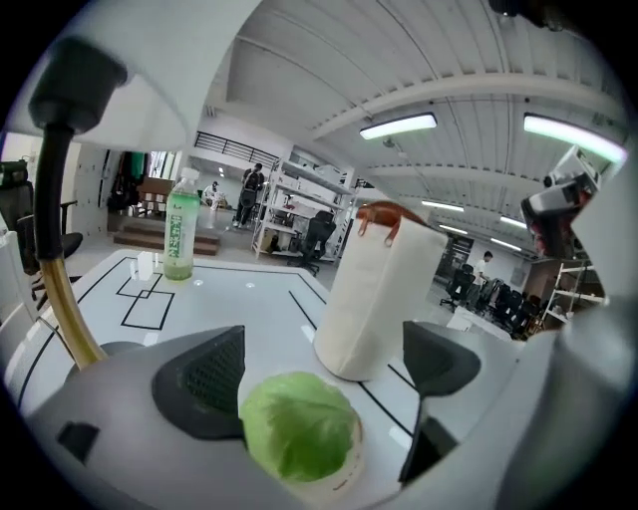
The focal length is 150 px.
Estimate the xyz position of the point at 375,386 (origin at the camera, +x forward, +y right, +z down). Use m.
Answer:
(0.171, 0.081, 0.196)

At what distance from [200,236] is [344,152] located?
3628 millimetres

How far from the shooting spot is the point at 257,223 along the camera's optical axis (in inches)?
115.30

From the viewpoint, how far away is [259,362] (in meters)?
0.17

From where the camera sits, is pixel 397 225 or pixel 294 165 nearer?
pixel 397 225

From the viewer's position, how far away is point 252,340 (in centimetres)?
19.9

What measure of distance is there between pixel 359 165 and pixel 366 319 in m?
4.38

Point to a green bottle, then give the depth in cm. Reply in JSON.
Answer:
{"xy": [180, 224], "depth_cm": 20.8}

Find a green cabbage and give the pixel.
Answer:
(297, 427)

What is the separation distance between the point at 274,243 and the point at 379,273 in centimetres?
290.9

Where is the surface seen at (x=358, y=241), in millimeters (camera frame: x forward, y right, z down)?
(172, 44, -14)

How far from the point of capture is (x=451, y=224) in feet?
14.53

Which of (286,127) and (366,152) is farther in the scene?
(366,152)

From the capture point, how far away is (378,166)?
3.51 m

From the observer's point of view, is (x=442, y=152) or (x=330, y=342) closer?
(x=330, y=342)

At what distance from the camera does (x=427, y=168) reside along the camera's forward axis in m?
2.55

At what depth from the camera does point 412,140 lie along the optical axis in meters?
2.01

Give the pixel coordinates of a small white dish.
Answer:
(339,481)

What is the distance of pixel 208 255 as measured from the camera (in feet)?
6.75

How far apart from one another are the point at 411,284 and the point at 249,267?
0.42 meters
